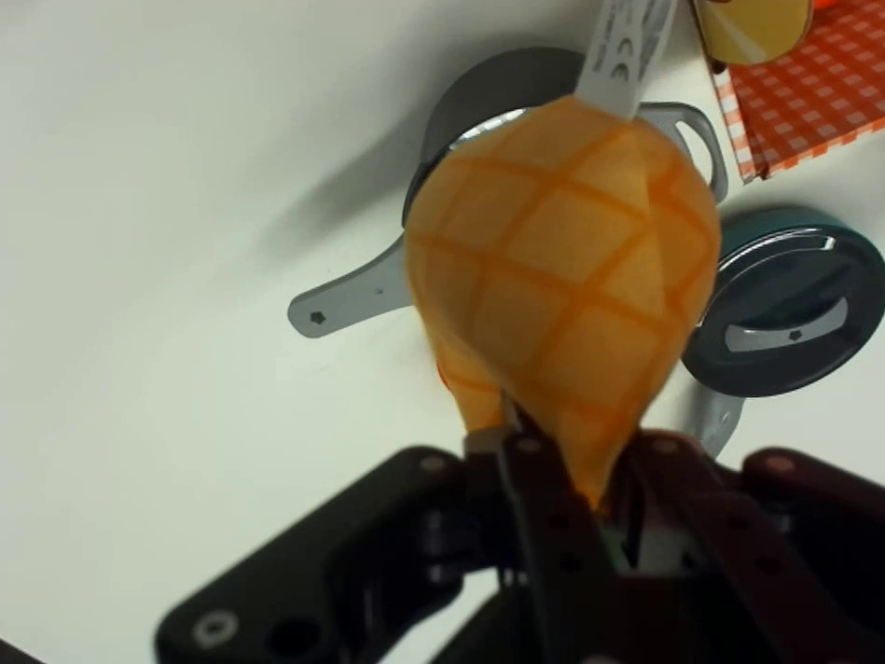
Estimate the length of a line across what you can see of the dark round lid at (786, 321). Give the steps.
Real size: about 10.9 cm
Edges: (763, 395), (822, 214)
Size in the image = sqrt((822 - 763)^2 + (395 - 214)^2) = 190 px
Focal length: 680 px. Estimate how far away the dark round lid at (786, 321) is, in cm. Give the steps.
Depth = focal length * real size / size in the image = 680 * 10.9 / 190 = 39.0 cm
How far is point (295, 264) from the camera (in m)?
0.387
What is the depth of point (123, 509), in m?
0.493
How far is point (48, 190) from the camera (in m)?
0.360
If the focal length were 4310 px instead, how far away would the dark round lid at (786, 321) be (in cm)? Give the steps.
Depth = focal length * real size / size in the image = 4310 * 10.9 / 190 = 247.3 cm
